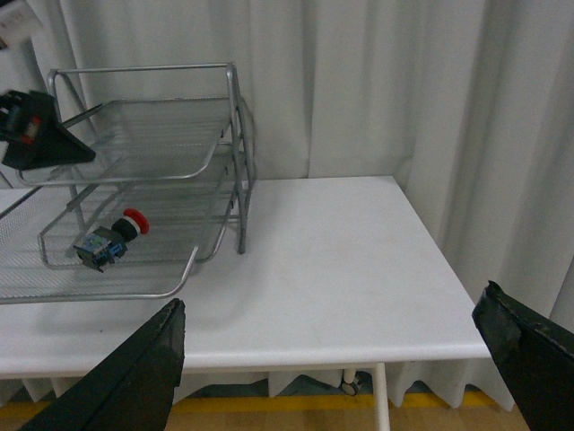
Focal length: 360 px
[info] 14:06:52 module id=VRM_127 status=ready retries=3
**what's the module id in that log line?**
VRM_127

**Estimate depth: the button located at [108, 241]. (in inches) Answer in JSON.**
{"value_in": 15.6}

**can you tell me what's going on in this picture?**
a gripper camera looks over a white table with a tiered metal mesh rack on the left, a small dark object with a red end sitting in one of its trays, and another dark gripper reaching in from the left edge.

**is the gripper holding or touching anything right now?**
no, the black jaws at the bottom corners are open with nothing between them.

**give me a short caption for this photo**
a wire mesh rack on a white table in front of pale curtains.

